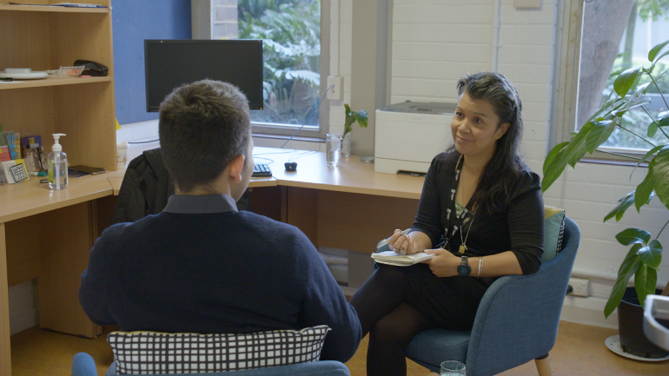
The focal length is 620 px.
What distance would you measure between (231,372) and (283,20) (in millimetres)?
2921

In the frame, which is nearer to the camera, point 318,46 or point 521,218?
point 521,218

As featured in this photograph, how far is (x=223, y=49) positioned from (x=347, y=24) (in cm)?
81

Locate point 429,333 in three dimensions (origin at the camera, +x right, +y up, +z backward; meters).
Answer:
(0.30, -0.46, -1.95)

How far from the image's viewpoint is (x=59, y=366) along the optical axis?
2.62m

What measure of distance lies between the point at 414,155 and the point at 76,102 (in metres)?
1.56

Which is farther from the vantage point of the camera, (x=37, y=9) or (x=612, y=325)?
(x=612, y=325)

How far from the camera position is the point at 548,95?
2982 millimetres

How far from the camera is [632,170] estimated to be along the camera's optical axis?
292 centimetres

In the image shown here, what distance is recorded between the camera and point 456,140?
2.05 m

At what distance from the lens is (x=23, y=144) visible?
107 inches

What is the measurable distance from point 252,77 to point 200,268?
6.47 ft

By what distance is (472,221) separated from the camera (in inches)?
79.3

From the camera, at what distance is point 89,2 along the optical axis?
273 cm

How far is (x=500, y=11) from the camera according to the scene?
2.98 meters

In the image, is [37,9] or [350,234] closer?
[37,9]

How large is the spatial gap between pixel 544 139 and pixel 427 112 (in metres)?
0.69

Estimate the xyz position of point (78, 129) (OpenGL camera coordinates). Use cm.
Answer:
(-118, 27, -286)

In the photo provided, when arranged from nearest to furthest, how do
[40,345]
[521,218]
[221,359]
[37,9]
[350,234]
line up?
[221,359] → [521,218] → [37,9] → [40,345] → [350,234]

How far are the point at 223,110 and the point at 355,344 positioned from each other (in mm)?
575

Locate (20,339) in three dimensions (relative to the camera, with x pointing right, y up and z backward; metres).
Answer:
(-1.45, -0.70, -2.86)

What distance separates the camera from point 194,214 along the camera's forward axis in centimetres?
115

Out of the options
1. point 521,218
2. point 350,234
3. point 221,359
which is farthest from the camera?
point 350,234
